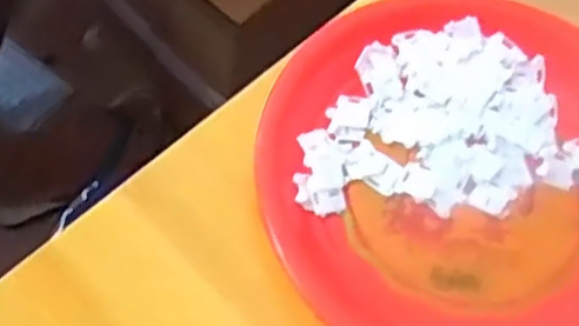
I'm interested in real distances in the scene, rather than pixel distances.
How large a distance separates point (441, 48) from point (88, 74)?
0.66 m

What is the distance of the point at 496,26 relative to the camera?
0.48 meters

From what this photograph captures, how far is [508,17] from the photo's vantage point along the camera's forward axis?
0.48m

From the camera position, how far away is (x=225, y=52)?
29.72 inches

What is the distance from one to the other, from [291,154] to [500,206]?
11.7cm

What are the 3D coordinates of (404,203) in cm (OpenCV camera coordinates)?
(6.1, 2.1, 43.4)

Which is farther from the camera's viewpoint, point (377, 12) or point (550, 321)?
point (377, 12)

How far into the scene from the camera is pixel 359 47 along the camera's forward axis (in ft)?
1.51

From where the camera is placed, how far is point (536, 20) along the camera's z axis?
18.77 inches

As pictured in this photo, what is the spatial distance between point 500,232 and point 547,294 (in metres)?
0.04

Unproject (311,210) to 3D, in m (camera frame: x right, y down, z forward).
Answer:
(0.011, 0.025, 0.419)

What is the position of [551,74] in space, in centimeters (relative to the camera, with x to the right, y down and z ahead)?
(15.2, -5.2, 47.6)

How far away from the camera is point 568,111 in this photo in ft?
1.55

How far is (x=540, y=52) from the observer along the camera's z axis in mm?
476

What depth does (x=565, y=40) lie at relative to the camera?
477 mm

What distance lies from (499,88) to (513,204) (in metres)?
0.07

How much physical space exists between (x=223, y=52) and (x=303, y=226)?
0.38 m

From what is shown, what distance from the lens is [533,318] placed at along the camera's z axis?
41.2 cm

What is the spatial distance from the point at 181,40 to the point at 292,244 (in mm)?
445
